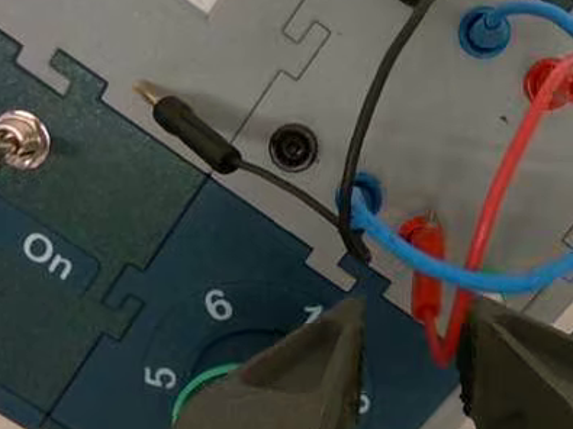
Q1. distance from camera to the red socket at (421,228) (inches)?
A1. Approximately 6.9 in.

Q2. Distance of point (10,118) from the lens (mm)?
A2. Approximately 188 mm.

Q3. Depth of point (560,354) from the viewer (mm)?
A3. Approximately 94 mm.

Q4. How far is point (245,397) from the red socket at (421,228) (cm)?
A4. Approximately 10.2 cm.

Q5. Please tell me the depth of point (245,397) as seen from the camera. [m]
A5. Approximately 0.086 m.

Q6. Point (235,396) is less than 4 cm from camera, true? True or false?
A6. False.

